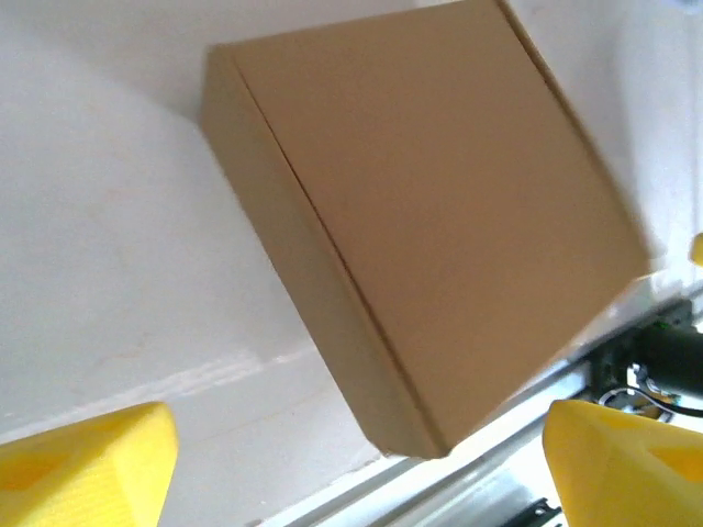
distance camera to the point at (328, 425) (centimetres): 23.1
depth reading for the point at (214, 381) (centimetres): 19.4
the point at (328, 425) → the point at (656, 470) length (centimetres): 18.7
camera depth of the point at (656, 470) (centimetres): 6.2
